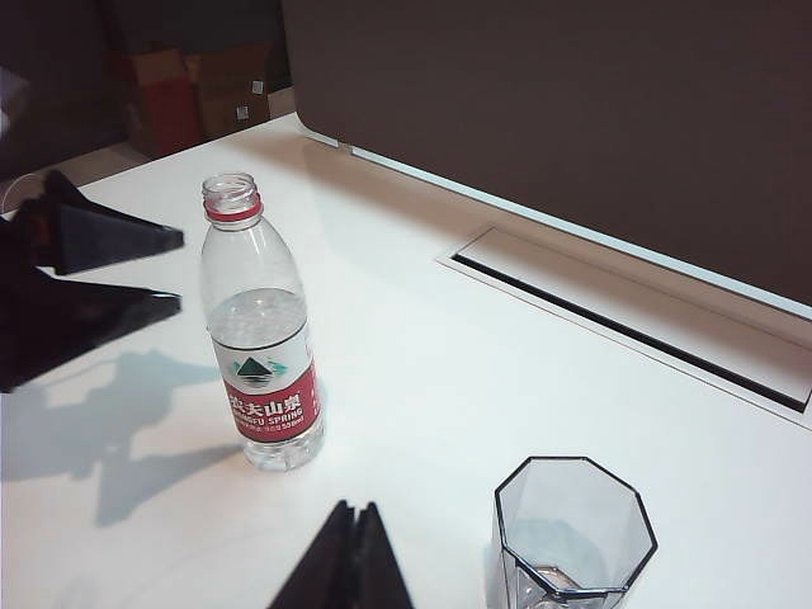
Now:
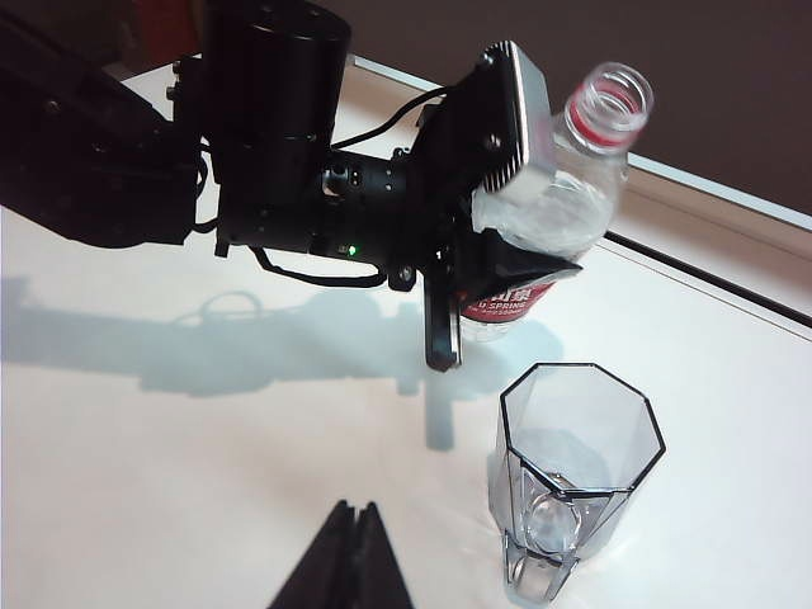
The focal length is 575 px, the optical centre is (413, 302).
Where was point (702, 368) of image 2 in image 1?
[694, 452]
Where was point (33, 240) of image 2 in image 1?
hidden
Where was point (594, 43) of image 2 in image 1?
[576, 138]
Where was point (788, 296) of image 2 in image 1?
[774, 377]
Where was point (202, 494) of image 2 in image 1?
[197, 591]
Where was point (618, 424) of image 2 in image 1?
[611, 517]
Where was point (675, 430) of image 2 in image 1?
[670, 517]
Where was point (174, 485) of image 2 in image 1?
[169, 581]
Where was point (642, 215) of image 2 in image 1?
[629, 296]
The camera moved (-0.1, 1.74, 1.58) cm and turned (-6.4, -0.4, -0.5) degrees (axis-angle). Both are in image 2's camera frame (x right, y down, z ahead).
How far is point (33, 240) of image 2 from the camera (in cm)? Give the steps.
Same point in image 1: hidden, so can't triangulate
Estimated depth ≈ 56.4 cm
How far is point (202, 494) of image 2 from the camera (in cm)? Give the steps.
Same point in image 1: (197, 591)
Lens distortion: small
Corrected for the turn = (197, 591) rotated by (6.4, 0.4, 0.5) degrees = (210, 512)
Parallax in y = 512 - 494 = 18 px
Pixels from centre = 512 - 302 = 210 px
Depth = (focal length · move down - pixels from centre · move ahead) / parallax = (575 · 1.74 - 210 · 1.58) / 18 = (1000.5 - 331.8) / 18 = 668.7 / 18 = 37.2 cm
